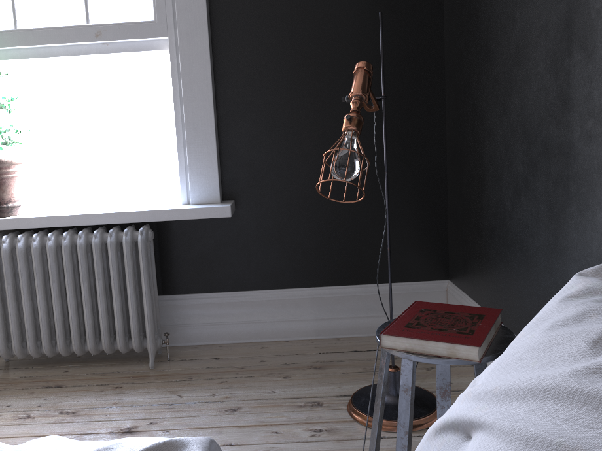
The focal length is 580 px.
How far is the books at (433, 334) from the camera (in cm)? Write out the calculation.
Opposite edges: (389, 324), (494, 336)
Actual span ≈ 31.5 cm
Span in pixels = √((494 − 389)² + (336 − 324)²) = 106 px
Depth = focal length × actual span / span in pixels = 580 × 31.5 / 106 = 172.4 cm
